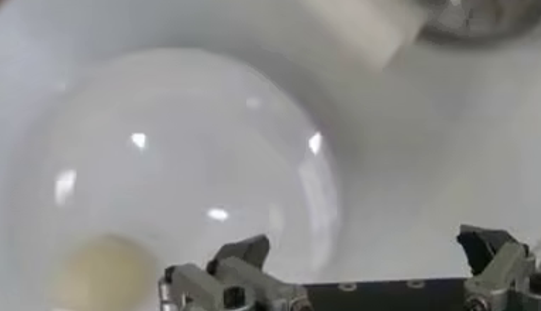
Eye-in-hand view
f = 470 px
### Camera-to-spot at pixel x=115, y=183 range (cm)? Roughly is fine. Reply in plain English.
The distance between the lens and the spot at pixel x=115, y=183 is 48 centimeters.

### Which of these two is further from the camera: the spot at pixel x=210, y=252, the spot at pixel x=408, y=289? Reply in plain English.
Comparing how far the spot at pixel x=210, y=252 and the spot at pixel x=408, y=289 are from the camera, the farther is the spot at pixel x=210, y=252.

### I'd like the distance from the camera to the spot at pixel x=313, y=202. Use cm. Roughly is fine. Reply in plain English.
Seen from the camera, the spot at pixel x=313, y=202 lies at a depth of 50 centimeters.

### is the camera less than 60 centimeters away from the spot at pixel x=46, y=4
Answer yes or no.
Yes

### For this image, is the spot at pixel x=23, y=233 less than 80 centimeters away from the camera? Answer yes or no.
Yes

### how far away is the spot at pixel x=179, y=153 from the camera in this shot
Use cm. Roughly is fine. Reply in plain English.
The spot at pixel x=179, y=153 appears at a camera distance of 48 centimeters.

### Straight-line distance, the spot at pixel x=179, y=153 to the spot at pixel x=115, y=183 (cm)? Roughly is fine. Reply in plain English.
A straight line from the spot at pixel x=179, y=153 to the spot at pixel x=115, y=183 would be 7 centimeters long.

